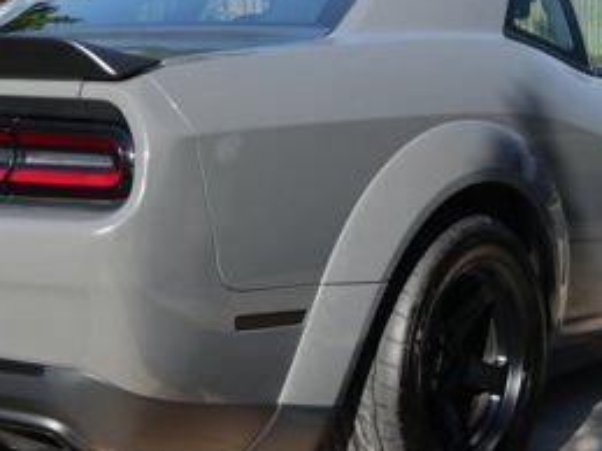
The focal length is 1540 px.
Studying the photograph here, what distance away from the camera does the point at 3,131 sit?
3328 mm

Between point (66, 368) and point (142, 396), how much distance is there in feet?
0.56

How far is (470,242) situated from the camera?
3.83 meters

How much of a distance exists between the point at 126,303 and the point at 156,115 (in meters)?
0.39

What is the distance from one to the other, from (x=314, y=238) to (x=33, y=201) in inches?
24.4

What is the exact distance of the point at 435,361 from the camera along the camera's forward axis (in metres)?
3.87

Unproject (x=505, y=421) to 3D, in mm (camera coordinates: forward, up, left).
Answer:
(4069, -518, -539)

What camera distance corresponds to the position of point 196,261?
10.4 feet

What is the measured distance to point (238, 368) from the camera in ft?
10.8

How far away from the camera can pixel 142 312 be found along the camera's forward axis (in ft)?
10.2

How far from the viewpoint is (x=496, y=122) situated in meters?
3.98

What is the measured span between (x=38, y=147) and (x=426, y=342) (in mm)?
1099

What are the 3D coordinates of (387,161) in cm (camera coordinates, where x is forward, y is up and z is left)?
(359, 15, -20)

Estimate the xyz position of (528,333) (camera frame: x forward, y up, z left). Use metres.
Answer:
(4.10, -0.29, -0.60)

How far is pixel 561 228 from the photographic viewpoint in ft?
13.8

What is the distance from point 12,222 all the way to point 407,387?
3.44 feet

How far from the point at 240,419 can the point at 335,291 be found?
0.36 m

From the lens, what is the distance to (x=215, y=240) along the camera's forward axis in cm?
319
